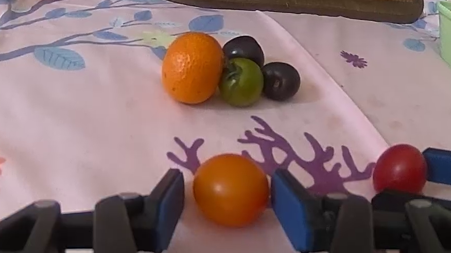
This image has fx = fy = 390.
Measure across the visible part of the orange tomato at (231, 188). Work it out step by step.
True size ≈ 3.0 cm
Endpoints: (231, 153), (231, 228)
Apparent size = 228 - 153 = 75 px
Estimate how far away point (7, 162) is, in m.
0.158
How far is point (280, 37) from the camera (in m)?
0.325
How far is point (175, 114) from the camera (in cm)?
21.4
